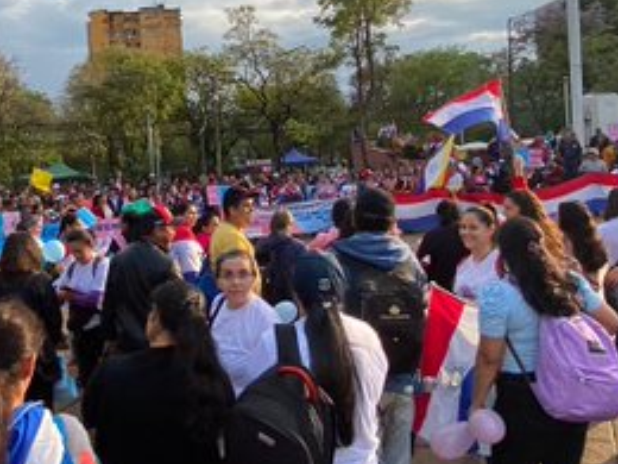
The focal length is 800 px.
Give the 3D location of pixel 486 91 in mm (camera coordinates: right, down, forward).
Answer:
(2247, -1824, 10453)

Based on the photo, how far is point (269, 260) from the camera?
514 cm

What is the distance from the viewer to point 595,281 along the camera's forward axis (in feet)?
16.7

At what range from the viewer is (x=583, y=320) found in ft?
11.3

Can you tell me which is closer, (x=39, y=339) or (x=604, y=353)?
(x=39, y=339)

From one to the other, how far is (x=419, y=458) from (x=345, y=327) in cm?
279

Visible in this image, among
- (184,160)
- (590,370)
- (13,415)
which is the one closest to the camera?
(13,415)

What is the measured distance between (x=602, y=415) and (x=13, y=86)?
3528 cm

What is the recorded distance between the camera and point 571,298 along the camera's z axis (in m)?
3.40

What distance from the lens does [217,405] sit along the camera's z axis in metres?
2.53

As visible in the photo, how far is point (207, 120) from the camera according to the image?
43337 millimetres

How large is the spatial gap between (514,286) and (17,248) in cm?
276

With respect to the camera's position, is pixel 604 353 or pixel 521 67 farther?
pixel 521 67

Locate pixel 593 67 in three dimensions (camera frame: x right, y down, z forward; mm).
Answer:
(16828, -9919, 49179)

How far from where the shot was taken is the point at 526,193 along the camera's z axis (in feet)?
16.3

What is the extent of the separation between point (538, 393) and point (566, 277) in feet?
1.71

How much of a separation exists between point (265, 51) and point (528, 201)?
36.2 meters

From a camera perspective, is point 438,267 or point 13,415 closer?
point 13,415

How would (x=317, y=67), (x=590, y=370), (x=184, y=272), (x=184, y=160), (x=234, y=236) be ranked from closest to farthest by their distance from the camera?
(x=590, y=370) < (x=234, y=236) < (x=184, y=272) < (x=317, y=67) < (x=184, y=160)

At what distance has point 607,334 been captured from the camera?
354 centimetres

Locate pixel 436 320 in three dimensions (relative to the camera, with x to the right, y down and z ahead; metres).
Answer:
(0.59, 0.41, 3.92)

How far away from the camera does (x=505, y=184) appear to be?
44.1 ft

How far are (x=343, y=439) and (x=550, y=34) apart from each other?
5561cm
